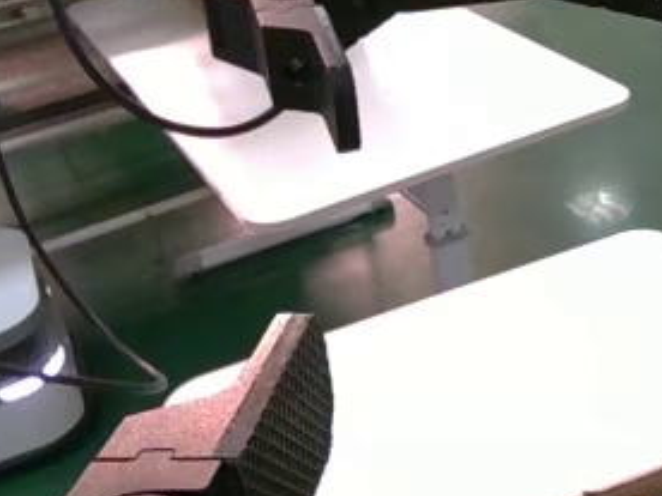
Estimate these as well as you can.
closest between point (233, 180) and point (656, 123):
point (233, 180)
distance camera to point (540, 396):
1.01m
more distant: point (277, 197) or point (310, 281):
point (310, 281)
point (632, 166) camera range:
2.90m
